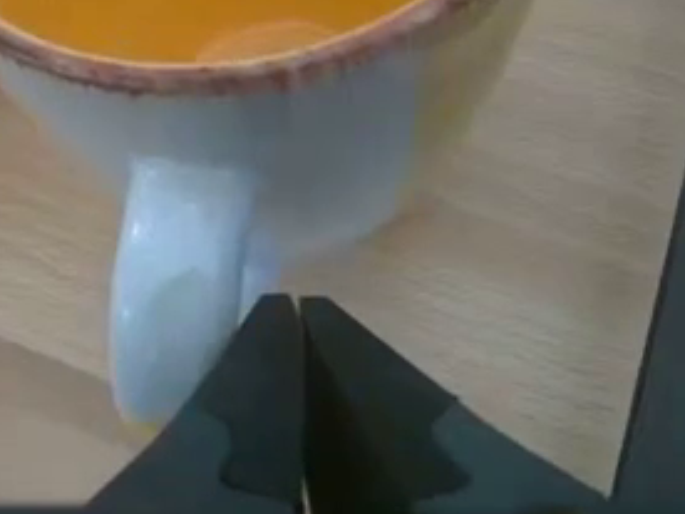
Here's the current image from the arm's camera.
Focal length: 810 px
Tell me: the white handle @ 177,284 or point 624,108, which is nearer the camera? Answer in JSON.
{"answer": "white handle @ 177,284"}
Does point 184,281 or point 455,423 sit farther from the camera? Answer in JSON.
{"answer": "point 184,281"}
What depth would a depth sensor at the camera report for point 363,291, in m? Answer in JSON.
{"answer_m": 0.180}
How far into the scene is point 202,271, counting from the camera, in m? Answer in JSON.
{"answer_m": 0.093}
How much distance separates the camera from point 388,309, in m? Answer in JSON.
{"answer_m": 0.179}
